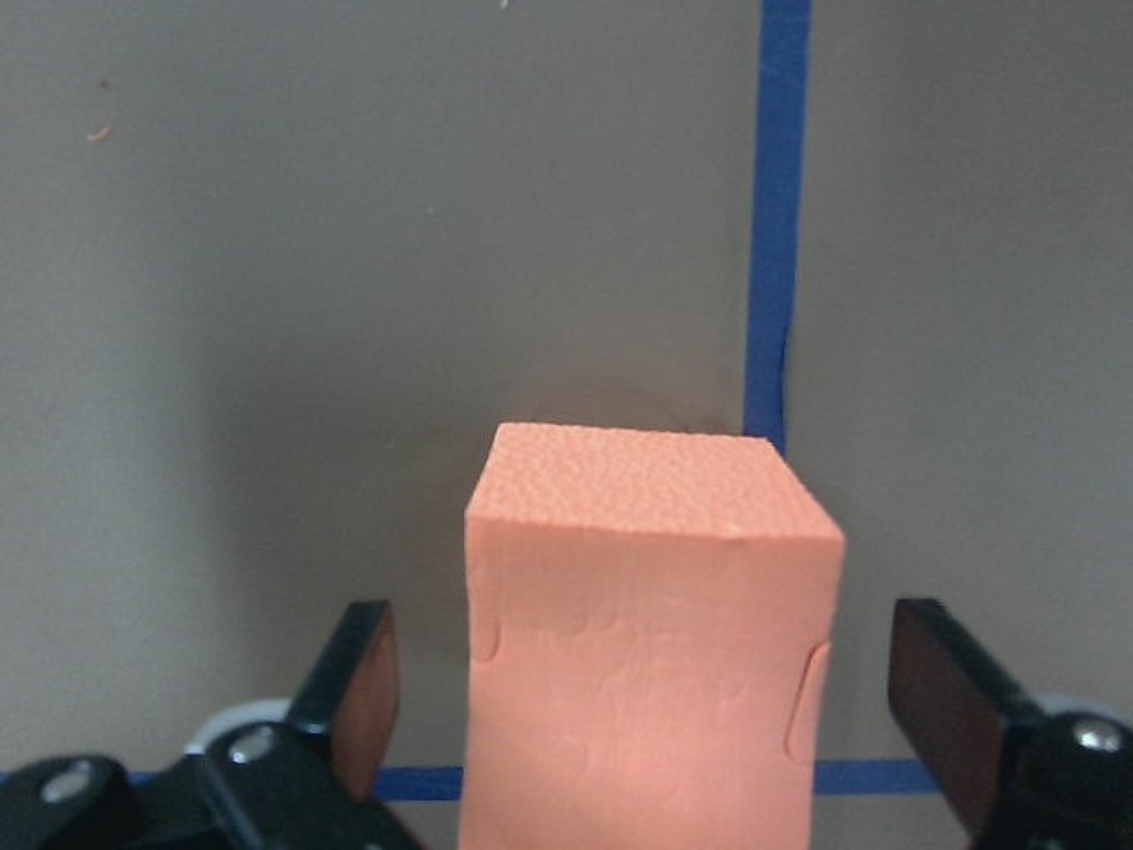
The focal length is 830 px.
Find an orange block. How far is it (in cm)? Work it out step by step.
Position in the image: (655, 574)
Opposite edges: (471, 636), (827, 642)
Apparent size = √((827 − 471)² + (642 − 636)²) = 356 px
True size ≈ 5.5 cm
Depth = focal length × true size / apparent size = 830 × 5.5 / 356 = 12.8 cm
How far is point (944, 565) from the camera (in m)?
0.19
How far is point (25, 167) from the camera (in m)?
0.17
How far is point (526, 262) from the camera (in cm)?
17.7
